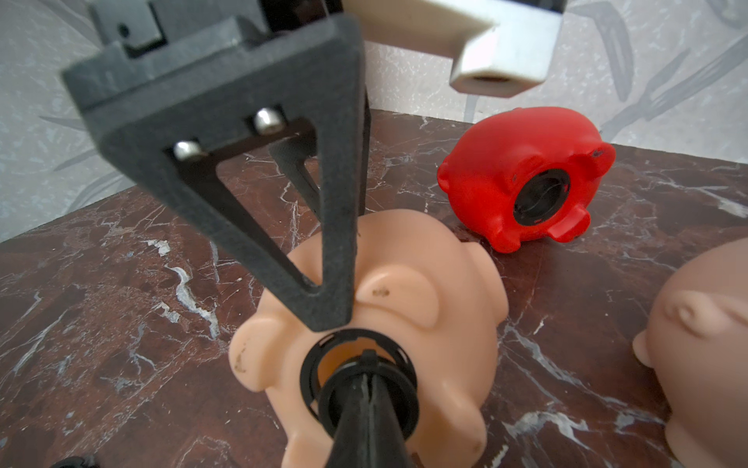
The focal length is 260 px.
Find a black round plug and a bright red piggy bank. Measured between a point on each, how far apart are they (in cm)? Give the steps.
Black round plug: pixel (332, 398), depth ≈ 8.9 cm
Bright red piggy bank: pixel (521, 175), depth ≈ 17.6 cm
Offset across the image ≈ 14.7 cm
Depth offset = 17.6 - 8.9 = 8.7 cm
Total distance = sqrt(offset across the image^2 + depth offset^2) = sqrt(14.7^2 + 8.7^2) = 17.1 cm
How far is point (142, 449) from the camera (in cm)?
15.7
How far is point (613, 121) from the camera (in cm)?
36.9
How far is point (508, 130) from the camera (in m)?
0.191
